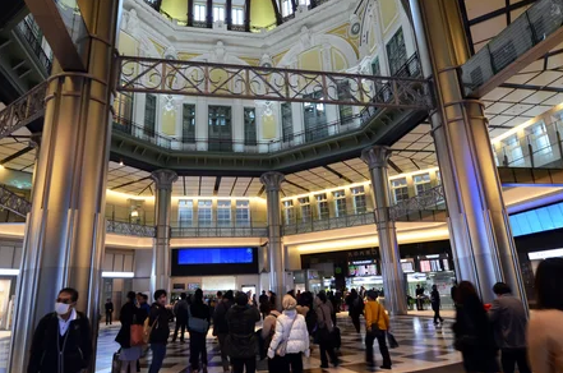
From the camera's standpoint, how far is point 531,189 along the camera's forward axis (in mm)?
18522

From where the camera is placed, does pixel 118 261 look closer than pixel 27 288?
No

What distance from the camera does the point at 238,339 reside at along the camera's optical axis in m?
4.93

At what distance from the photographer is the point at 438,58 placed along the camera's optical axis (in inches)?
347

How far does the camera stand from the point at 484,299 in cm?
740

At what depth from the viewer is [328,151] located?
23055 millimetres

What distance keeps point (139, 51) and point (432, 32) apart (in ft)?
69.8

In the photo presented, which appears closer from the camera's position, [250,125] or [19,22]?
[19,22]

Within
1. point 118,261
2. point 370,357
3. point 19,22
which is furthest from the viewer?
point 118,261

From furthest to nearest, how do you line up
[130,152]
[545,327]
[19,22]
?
[130,152], [19,22], [545,327]

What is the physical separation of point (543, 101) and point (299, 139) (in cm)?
1349

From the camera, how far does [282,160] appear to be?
80.3 feet

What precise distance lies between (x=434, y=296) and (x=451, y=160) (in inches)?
362

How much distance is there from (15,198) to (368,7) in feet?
70.5

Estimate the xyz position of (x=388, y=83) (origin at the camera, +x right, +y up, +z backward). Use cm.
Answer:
(279, 269, -997)

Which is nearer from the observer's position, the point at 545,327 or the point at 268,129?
the point at 545,327

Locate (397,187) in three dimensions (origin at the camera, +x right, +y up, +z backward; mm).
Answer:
(8320, -34, -27519)

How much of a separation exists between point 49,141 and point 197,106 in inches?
844

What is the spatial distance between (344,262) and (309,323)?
20.6 metres

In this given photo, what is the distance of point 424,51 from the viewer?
9194 millimetres

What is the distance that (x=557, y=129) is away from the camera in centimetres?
1530

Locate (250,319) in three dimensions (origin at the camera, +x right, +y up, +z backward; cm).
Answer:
(-41, -177, -499)

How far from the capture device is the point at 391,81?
9350 mm
